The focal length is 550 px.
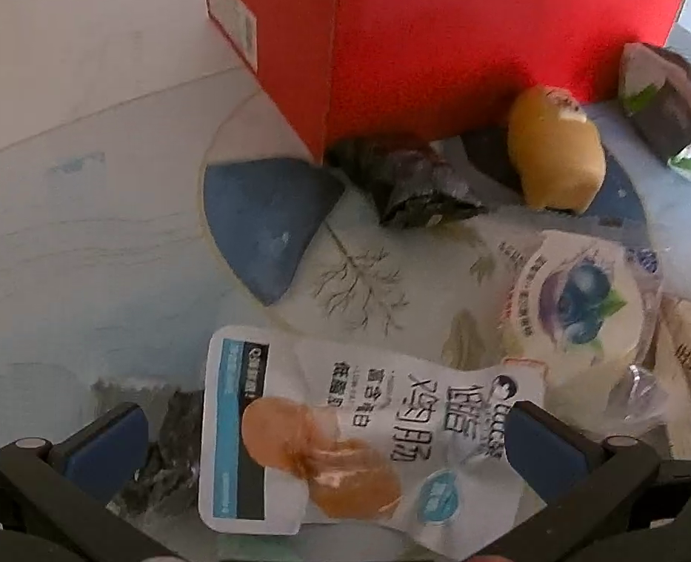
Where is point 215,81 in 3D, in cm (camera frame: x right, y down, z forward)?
(-8.1, -12.6, 32.8)

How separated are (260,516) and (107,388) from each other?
0.260 feet

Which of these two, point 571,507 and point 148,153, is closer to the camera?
point 571,507

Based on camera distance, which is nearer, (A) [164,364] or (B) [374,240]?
(A) [164,364]

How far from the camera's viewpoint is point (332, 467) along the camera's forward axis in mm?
170

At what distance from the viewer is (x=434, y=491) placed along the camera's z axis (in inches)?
6.53

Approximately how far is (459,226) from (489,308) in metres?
0.048

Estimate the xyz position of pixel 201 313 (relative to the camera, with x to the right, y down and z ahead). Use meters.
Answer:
(-0.059, 0.014, 0.224)

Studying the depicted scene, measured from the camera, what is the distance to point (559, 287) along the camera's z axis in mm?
195

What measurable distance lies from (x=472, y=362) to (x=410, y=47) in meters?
0.143

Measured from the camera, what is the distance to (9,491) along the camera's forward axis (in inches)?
2.93

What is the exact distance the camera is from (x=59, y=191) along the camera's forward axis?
10.30 inches

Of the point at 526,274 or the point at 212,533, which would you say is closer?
the point at 212,533

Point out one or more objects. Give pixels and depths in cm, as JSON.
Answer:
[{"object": "yellow wrapped cake", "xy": [555, 148], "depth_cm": 25.0}, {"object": "bagged blueberry bun", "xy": [585, 308], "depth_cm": 18.9}, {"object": "dark crumpled wrapper", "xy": [407, 185], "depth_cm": 23.1}, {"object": "white sausage pouch", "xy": [333, 434], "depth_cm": 17.5}, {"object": "small dark packet", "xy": [167, 460], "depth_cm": 17.2}, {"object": "open red box", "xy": [452, 26], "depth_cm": 23.9}]

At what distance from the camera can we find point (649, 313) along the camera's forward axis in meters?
0.190

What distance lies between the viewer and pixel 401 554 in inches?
6.71

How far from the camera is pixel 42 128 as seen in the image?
29.3cm

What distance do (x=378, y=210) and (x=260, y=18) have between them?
142mm
